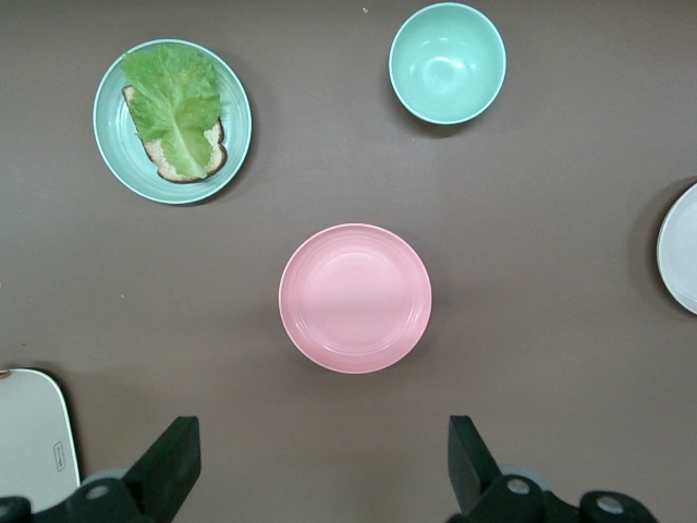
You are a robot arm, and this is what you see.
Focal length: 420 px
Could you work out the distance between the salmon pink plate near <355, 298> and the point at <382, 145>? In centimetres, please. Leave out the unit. 20.3
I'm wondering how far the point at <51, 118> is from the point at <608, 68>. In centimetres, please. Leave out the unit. 71.9
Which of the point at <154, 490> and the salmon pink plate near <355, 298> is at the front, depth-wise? point at <154, 490>
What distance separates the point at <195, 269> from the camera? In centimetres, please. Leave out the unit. 57.1
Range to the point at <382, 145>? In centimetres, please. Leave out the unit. 54.5
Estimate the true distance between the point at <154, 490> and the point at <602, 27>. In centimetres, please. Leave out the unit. 65.4
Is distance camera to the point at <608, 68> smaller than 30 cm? No.
